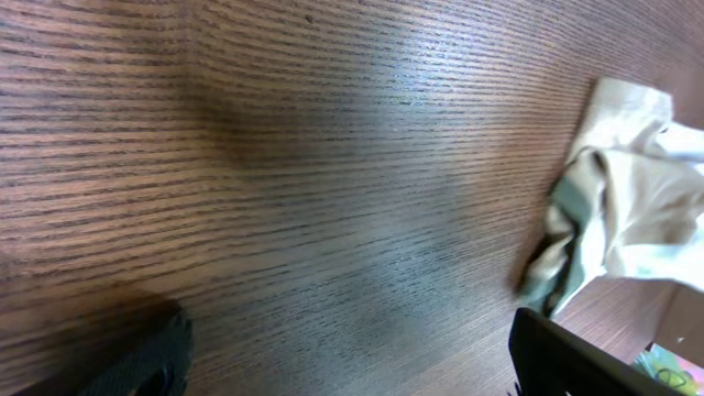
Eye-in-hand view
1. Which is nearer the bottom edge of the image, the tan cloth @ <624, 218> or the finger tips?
The finger tips are closer to the bottom edge than the tan cloth @ <624, 218>.
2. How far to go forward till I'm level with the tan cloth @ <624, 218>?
That'd be 9.6 cm.
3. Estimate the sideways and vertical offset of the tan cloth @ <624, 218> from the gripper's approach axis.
You'd move 14.6 cm right and 2.1 cm down.
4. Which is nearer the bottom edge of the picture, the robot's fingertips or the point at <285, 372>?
The point at <285, 372> is nearer the bottom of the picture than the robot's fingertips.
